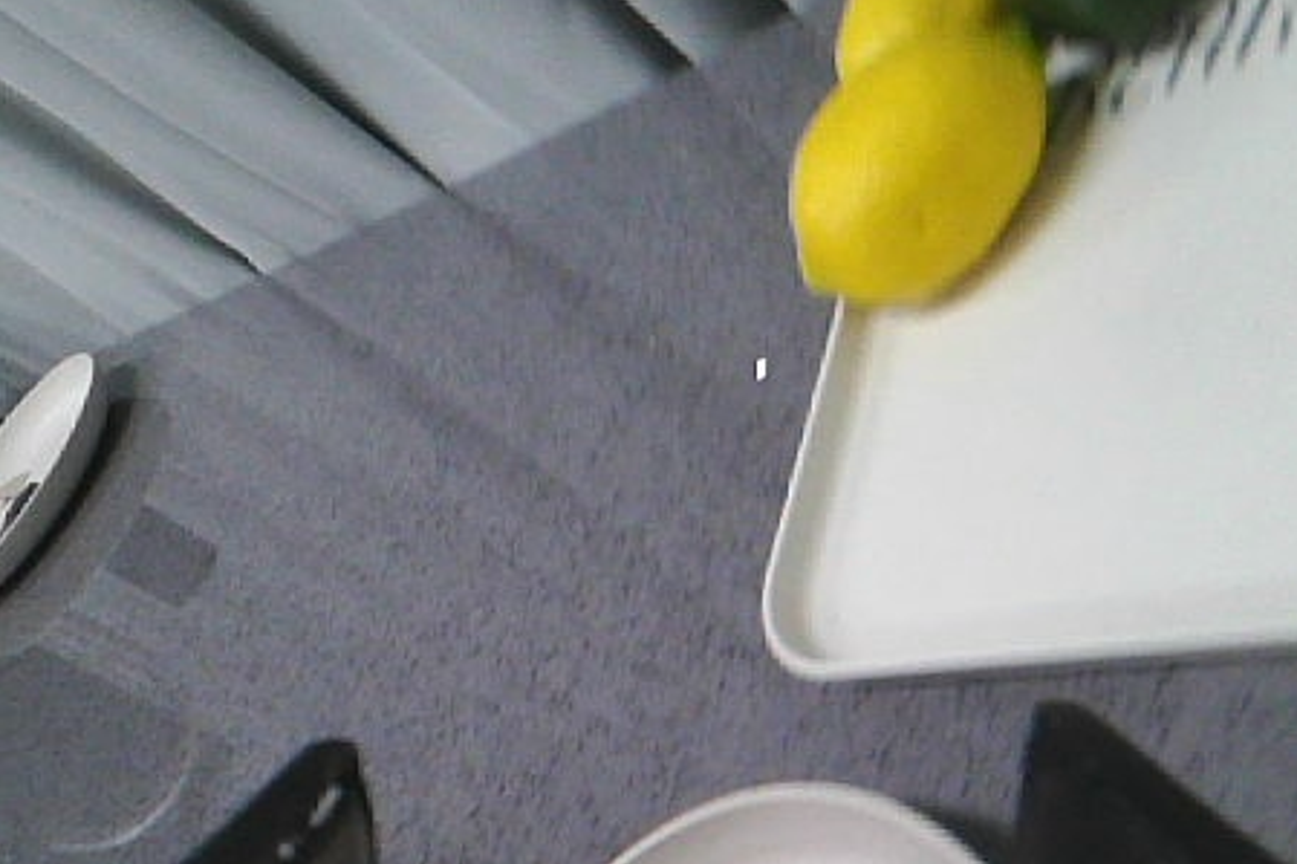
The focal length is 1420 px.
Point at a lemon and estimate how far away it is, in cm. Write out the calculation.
Position in the image: (922, 148)
Edges: (918, 39), (918, 299)
Span in pixels = 299 - 39 = 260 px
True span ≈ 7.4 cm
Distance = focal length × true span / span in pixels = 1420 × 7.4 / 260 = 40.4 cm
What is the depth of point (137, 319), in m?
1.056
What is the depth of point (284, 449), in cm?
73.2
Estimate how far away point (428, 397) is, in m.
0.645
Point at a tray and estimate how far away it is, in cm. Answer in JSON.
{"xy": [1269, 385], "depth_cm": 33.3}
